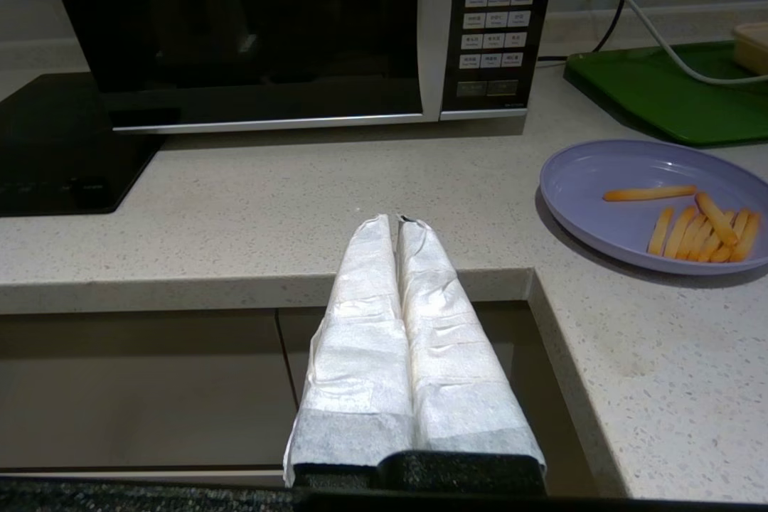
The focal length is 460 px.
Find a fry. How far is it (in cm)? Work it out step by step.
Location: (629, 194)
Opposite edges: (603, 196), (695, 190)
Span in the image = sqrt((695 - 603)^2 + (196 - 190)^2) = 92 px
True span ≈ 9.1 cm
Distance = focal length * true span / span in the image = 460 * 9.1 / 92 = 45.5 cm
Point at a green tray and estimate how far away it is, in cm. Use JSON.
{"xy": [683, 111], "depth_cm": 56.1}
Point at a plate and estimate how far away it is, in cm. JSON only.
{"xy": [601, 166], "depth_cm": 46.3}
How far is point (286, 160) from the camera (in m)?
0.536
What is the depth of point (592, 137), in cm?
53.8
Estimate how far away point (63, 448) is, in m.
0.625
